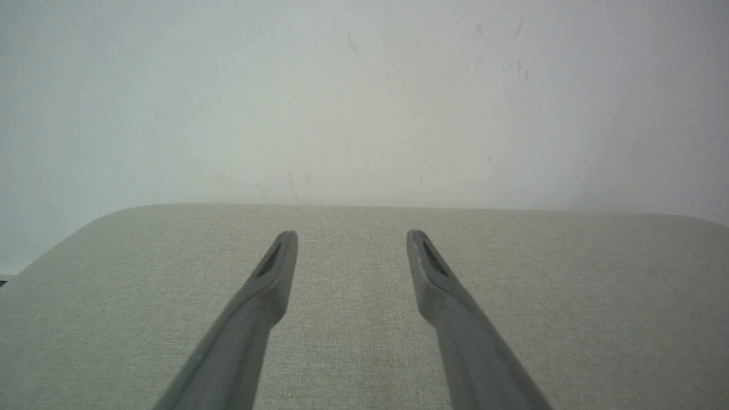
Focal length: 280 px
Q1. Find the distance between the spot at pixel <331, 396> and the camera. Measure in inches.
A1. 7.2

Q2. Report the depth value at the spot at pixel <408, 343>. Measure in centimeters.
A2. 21.7

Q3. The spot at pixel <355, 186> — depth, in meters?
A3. 0.583

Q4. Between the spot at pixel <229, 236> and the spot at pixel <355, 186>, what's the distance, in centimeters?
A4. 28.4

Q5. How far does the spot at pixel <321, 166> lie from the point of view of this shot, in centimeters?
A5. 56.0

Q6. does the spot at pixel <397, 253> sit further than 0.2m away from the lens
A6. Yes

